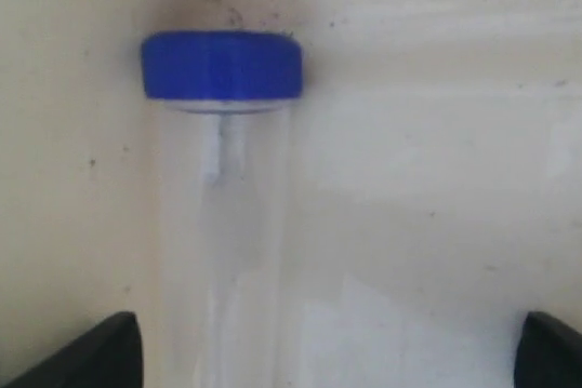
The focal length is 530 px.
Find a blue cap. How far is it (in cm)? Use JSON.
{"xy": [230, 66], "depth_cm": 9.5}
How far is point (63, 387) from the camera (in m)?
0.087
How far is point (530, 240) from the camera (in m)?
0.114
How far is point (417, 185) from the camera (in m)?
0.118
